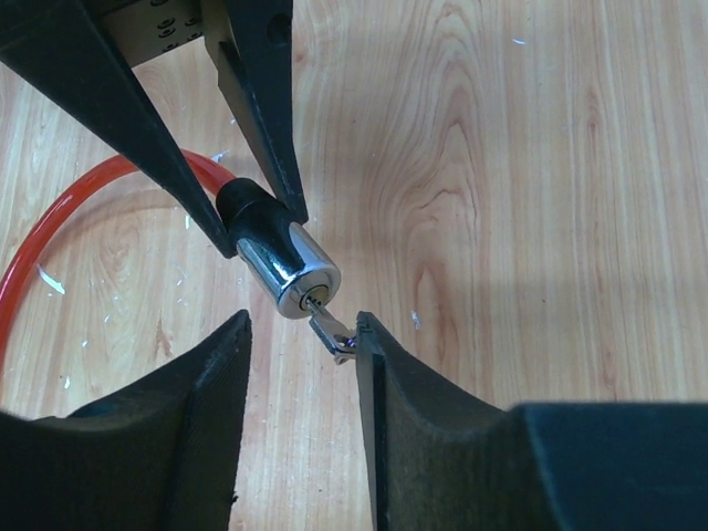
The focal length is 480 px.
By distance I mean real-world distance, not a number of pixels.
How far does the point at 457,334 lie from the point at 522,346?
3.1 cm

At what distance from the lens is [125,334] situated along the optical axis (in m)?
0.284

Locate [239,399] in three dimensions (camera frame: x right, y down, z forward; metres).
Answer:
(-0.033, 0.039, 0.135)

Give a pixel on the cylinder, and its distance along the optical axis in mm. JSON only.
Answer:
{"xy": [289, 264], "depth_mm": 153}

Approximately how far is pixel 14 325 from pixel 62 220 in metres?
0.078

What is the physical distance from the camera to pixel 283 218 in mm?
167

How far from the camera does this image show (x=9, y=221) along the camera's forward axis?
12.74 inches

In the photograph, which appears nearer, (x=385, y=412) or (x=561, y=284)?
(x=385, y=412)

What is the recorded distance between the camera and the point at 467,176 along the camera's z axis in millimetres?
259

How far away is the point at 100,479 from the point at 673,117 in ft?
0.933

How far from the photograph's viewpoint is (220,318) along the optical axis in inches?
10.74

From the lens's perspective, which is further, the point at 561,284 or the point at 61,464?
the point at 561,284

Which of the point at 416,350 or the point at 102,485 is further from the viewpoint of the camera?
the point at 416,350

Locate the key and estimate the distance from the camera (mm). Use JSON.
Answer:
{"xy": [331, 330], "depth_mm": 153}

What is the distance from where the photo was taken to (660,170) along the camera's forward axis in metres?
0.239

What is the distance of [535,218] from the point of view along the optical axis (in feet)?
0.812

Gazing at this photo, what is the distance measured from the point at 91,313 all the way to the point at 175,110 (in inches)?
5.69

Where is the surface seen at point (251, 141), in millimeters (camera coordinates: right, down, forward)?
(-36, -44, 167)

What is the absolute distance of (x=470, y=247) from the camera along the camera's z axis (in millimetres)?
251
